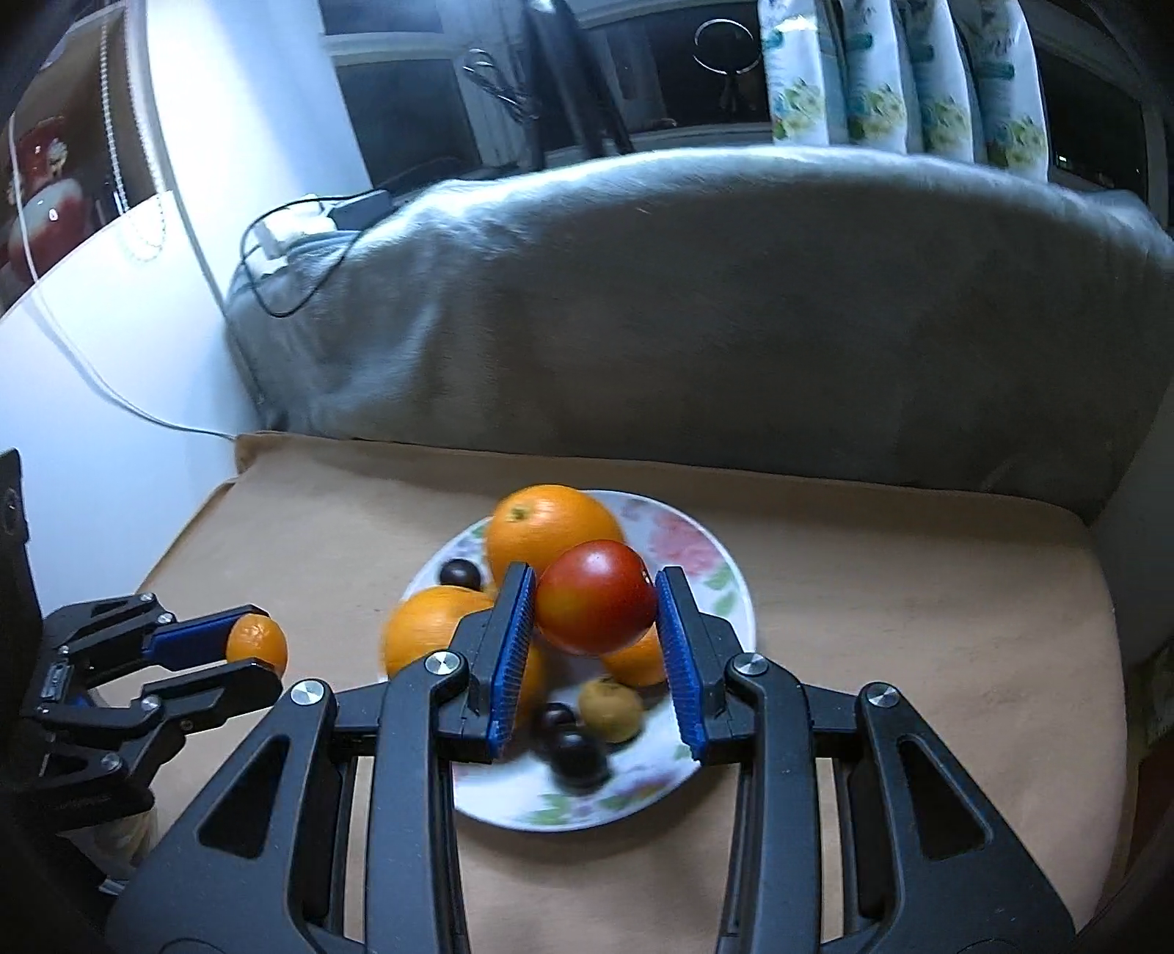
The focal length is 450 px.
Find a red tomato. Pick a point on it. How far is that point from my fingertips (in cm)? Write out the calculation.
Where the fingertips would meet: pixel (594, 589), depth ≈ 12.9 cm
Red tomato: pixel (596, 597), depth ≈ 10.7 cm
Ahead = object depth - fingertip depth = 10.7 - 12.9 = -2.2 cm
Right of the fingertips ≈ 0.0 cm
Down from the fingertips ≈ -0.4 cm
Distance = √(ahead² + right² + down²) = √((-2.2)² + 0.0² + (-0.4)²) = 2.2 cm
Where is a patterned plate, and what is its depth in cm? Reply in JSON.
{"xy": [515, 793], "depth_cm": 14.6}
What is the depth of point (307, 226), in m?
0.323
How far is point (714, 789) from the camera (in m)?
0.146
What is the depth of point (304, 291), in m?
0.297
